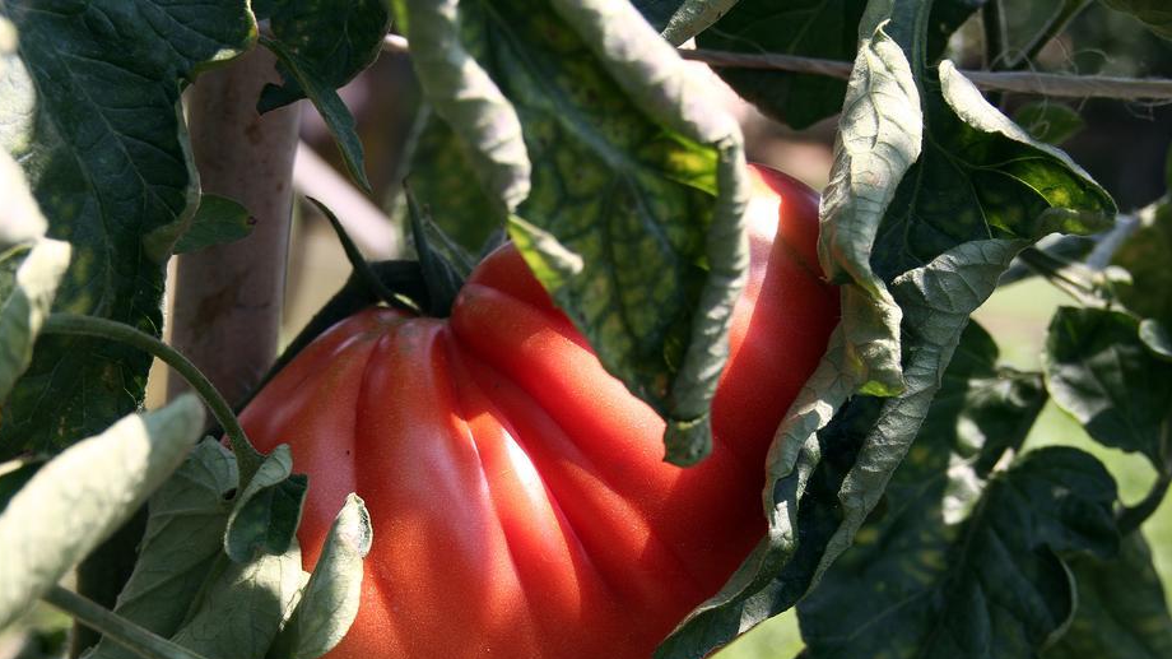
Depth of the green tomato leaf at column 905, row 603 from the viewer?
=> About 400 millimetres.
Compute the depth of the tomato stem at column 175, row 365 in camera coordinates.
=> About 313 millimetres.
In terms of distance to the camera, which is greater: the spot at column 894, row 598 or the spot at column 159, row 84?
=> The spot at column 894, row 598.
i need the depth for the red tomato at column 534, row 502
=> About 346 millimetres.
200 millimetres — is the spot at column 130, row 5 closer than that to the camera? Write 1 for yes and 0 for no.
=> 0
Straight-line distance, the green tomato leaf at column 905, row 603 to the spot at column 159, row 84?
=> About 161 millimetres.
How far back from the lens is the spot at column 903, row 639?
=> About 395 millimetres.
